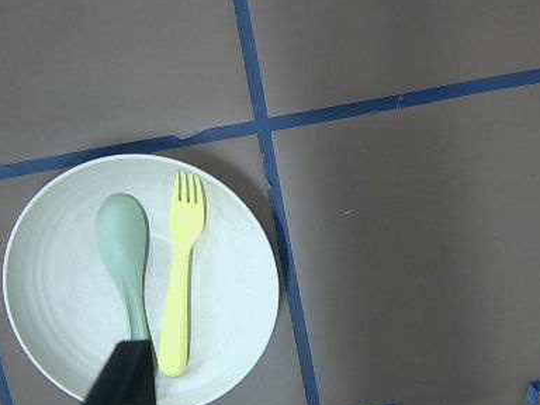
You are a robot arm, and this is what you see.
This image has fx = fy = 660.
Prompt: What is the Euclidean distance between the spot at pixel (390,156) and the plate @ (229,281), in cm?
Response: 15.2 centimetres

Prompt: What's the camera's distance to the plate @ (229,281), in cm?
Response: 49.9 centimetres

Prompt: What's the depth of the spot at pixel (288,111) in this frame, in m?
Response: 0.471 metres

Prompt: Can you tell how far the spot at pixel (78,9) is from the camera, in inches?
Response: 18.2 inches

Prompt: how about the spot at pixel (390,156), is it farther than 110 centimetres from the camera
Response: No

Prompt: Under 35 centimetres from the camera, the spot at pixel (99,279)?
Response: No

